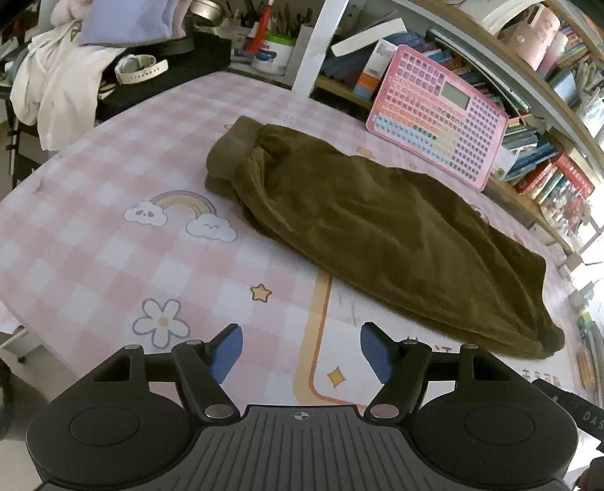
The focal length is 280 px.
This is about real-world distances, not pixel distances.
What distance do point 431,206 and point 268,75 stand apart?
1.592 feet

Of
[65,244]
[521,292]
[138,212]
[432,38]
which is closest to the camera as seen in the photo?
[65,244]

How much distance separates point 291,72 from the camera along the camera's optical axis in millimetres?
542

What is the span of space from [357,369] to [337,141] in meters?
0.35

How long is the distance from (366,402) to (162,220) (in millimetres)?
217

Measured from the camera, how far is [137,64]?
1.073 ft

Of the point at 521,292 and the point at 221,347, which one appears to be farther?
the point at 521,292

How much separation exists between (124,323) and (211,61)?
0.53 metres

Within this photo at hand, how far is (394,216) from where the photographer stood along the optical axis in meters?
0.28

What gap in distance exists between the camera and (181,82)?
0.39 meters

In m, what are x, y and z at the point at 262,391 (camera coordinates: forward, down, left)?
(0.165, 0.083, 0.026)

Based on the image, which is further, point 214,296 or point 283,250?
point 283,250

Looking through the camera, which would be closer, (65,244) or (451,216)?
(65,244)

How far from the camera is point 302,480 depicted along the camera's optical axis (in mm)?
40

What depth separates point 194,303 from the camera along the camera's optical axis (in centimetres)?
18.6

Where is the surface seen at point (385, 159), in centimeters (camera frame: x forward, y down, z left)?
(44.1, -17.1, -13.9)

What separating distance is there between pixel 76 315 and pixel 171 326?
7.3cm

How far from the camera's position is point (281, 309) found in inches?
8.14

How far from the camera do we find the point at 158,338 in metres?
0.16

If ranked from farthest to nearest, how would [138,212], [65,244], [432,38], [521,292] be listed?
[432,38], [521,292], [138,212], [65,244]

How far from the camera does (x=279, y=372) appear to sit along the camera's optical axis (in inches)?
6.95

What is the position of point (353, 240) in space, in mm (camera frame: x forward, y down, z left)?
(242, -18, -44)

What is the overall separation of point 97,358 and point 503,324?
39.4 centimetres
